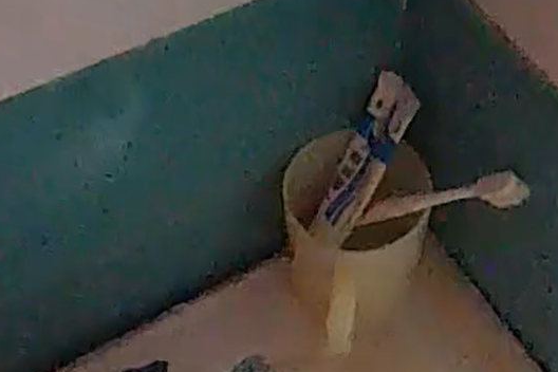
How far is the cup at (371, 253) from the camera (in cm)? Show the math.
Opposite edges: (343, 128), (343, 354)
Actual span ≈ 14.2 cm
Apparent span = 354 - 128 = 226 px
Focal length ≈ 830 px
Depth = focal length × actual span / apparent span = 830 × 14.2 / 226 = 52.2 cm
